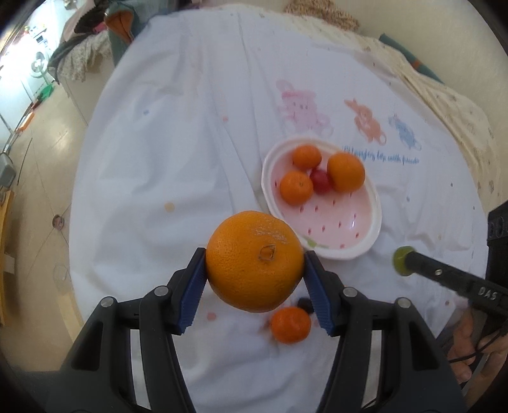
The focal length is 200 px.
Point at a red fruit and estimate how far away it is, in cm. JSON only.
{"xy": [320, 178], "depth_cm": 26.7}
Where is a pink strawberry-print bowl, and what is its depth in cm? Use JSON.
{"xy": [337, 225], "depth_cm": 26.5}
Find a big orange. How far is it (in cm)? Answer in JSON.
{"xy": [254, 254], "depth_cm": 9.7}
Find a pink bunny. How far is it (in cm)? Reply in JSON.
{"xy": [367, 125], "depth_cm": 37.4}
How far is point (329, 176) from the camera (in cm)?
26.9
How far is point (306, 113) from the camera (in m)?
0.347
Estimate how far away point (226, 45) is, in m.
0.371
